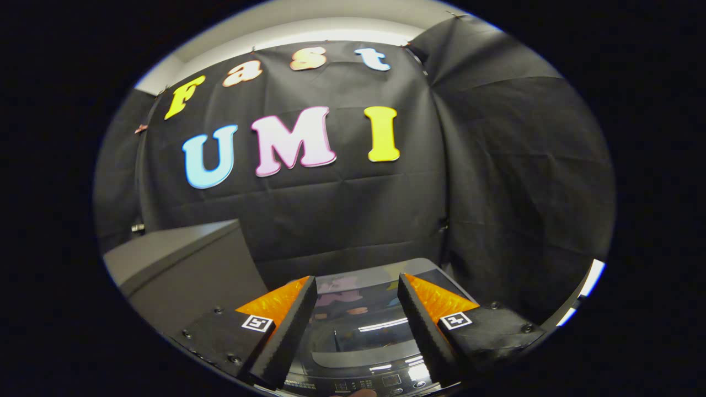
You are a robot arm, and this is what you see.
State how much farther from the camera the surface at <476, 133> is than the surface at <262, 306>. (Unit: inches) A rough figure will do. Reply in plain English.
Around 20 inches, I think.

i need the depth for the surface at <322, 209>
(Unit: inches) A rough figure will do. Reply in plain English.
Close to 29 inches.

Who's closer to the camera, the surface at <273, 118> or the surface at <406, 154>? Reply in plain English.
The surface at <273, 118> is closest.

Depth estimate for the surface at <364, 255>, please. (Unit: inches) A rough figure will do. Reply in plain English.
The surface at <364, 255> sits about 31 inches away.

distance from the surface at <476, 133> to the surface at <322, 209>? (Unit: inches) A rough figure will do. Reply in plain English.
My estimate is 31 inches.

